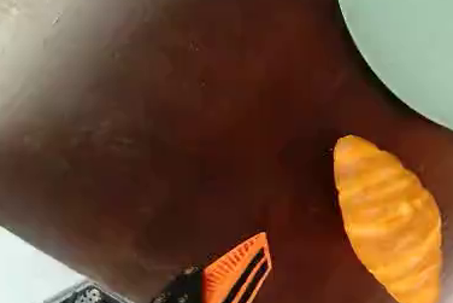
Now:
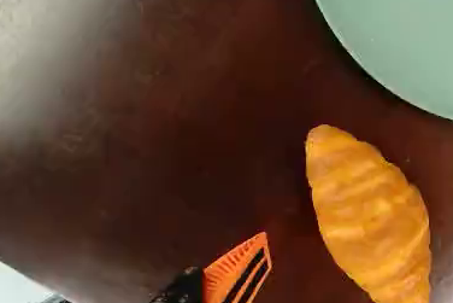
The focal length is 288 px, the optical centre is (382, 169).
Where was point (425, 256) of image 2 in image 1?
[437, 254]
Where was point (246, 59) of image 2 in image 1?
[281, 75]
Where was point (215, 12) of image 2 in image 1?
[254, 32]
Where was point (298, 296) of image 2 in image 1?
[319, 289]
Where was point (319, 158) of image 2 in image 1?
[347, 164]
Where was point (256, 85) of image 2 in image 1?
[288, 97]
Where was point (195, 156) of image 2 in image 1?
[232, 160]
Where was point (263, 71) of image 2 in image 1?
[295, 86]
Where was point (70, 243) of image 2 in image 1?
[113, 237]
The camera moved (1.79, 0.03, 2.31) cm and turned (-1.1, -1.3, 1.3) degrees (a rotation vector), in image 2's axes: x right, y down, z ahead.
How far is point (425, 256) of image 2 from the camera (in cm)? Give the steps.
Match in image 1: (437, 254)
Lens distortion: small
With the camera's turn undone = (437, 254) rotated by (1.1, 1.3, -1.3) degrees = (445, 247)
Disparity in x = 445 - 425 = 20 px
Pixels from centre = 445 - 382 = 63 px
Depth = (focal length * move right - pixels from centre * move ahead) / disparity = (288 * 1.79 - 63 * 2.31) / 20 = (515.52 - 145.53) / 20 = 369.99 / 20 = 18.5 cm
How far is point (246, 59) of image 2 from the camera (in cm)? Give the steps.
Match in image 1: (281, 75)
Lens distortion: small
With the camera's turn undone = (281, 75) rotated by (1.1, 1.3, -1.3) degrees = (286, 72)
Disparity in x = 286 - 246 = 40 px
Pixels from centre = 286 - 382 = -96 px
Depth = (focal length * move right - pixels from centre * move ahead) / disparity = (288 * 1.79 - (-96) * 2.31) / 40 = (515.52 - (-221.76)) / 40 = 737.28 / 40 = 18.4 cm
